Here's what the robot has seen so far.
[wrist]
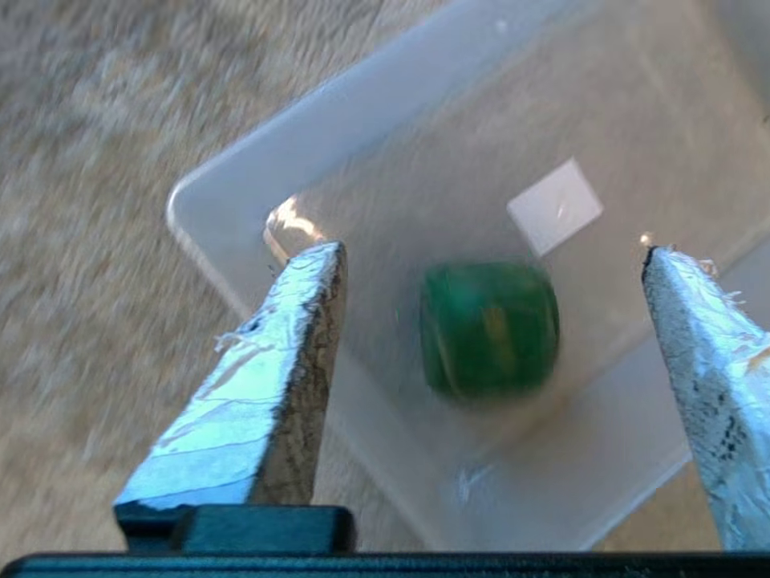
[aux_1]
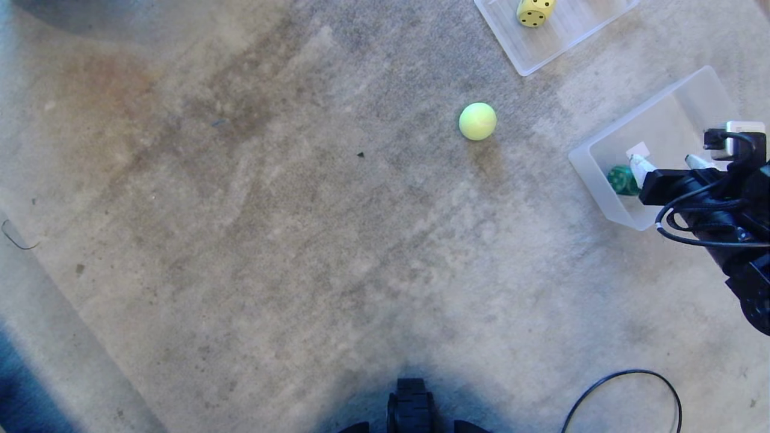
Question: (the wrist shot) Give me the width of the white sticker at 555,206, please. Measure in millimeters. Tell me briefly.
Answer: 43mm or so.

